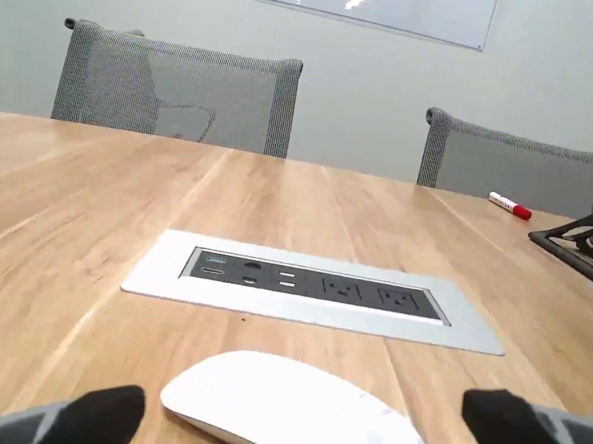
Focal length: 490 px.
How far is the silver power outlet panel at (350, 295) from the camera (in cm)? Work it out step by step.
True size: about 25.2 cm
Opposite edges: (141, 259), (483, 319)
Size in pixels = sqrt((483 - 141)^2 + (319 - 259)^2) = 347 px
Distance = focal length * true size / size in pixels = 490 * 25.2 / 347 = 35.6 cm
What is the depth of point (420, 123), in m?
2.573
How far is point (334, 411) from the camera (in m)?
0.195
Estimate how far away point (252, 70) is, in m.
0.925
